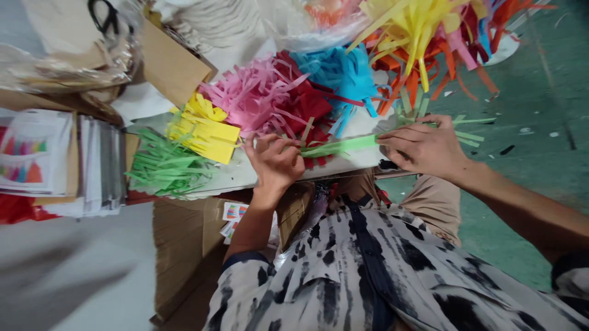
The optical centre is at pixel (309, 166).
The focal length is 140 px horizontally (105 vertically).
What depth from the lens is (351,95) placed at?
0.983 feet

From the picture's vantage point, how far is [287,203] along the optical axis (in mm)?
541

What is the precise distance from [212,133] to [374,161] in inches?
15.23

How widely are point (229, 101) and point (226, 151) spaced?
15.0 centimetres

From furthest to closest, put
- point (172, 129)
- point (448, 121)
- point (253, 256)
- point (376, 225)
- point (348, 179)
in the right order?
point (348, 179) > point (172, 129) > point (376, 225) > point (253, 256) > point (448, 121)

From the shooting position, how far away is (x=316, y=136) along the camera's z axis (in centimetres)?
33.1

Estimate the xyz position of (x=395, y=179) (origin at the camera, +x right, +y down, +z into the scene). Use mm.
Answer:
(639, 131, 1069)

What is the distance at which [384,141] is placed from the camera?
27.4 cm

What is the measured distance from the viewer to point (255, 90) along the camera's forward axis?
11.59 inches

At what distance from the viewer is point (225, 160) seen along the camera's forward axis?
360mm

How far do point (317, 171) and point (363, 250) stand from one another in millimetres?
214

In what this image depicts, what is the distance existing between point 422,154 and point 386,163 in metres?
0.08

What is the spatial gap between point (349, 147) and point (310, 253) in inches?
12.31

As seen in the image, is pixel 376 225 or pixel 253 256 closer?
pixel 253 256

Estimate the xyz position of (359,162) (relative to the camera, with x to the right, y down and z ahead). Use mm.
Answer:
(111, -10, 318)

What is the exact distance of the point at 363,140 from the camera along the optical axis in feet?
1.02

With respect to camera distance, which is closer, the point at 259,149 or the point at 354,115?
the point at 259,149

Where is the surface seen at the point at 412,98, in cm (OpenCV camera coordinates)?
(20.5, -17.8, 28.8)

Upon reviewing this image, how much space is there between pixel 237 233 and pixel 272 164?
0.21 metres

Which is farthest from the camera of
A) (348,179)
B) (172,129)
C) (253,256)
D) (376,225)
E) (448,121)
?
(348,179)

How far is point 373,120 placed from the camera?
0.31 m

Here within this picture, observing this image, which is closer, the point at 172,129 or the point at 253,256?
the point at 253,256

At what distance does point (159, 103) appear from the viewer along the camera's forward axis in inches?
16.65
